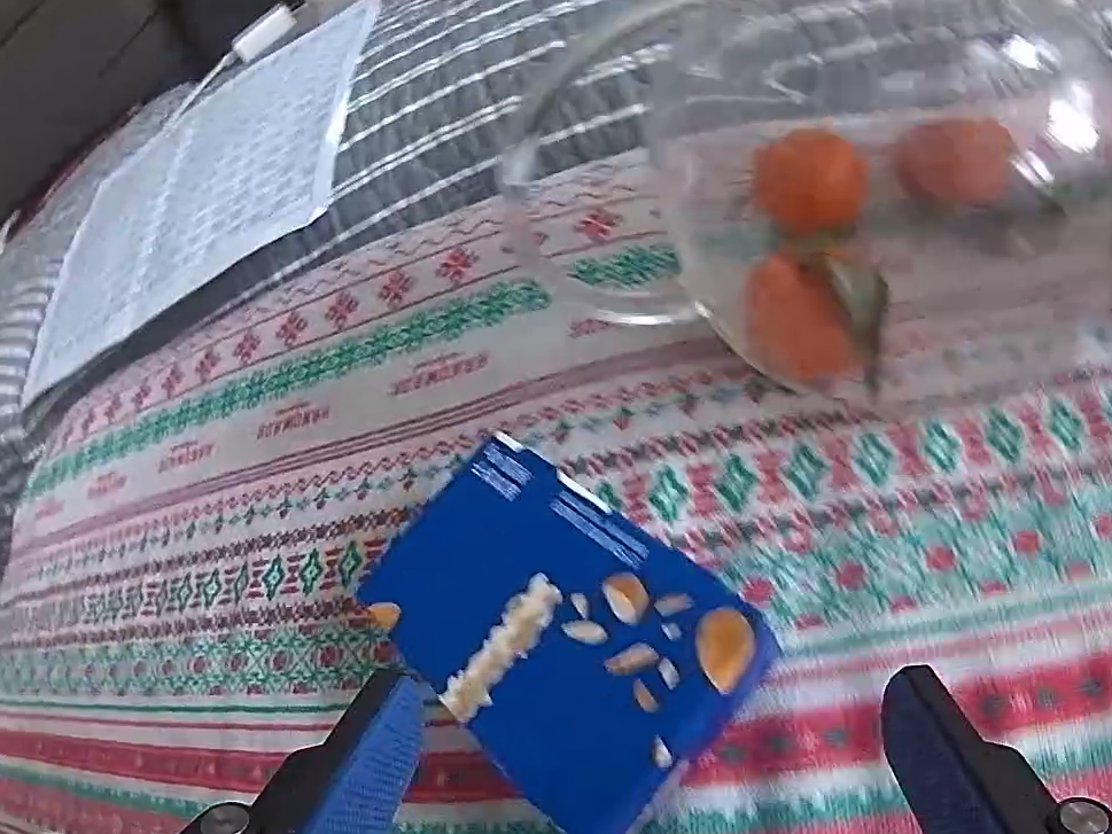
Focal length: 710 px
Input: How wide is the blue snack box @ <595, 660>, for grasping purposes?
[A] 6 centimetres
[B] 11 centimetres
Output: A
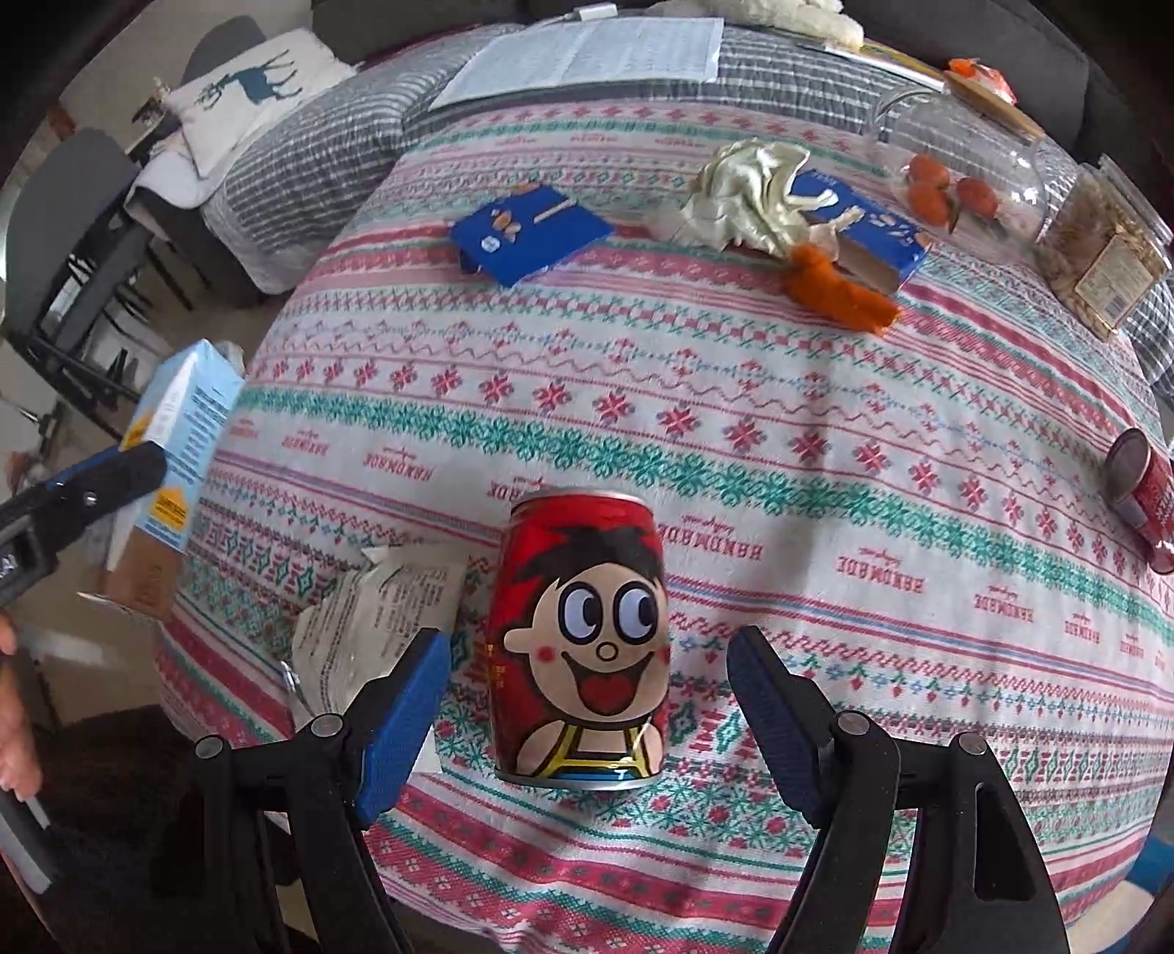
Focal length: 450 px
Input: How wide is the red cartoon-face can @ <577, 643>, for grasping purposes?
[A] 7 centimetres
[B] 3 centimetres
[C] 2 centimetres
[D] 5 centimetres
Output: D
